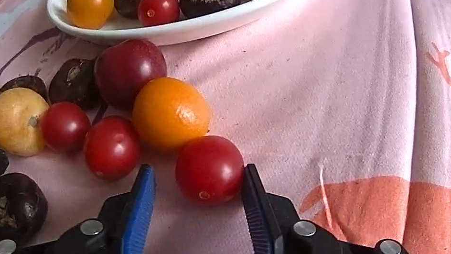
The true width of the red tomato seen at (209,166) is 27 millimeters.
The camera sees the red tomato seen at (209,166) at a depth of 112 millimeters.
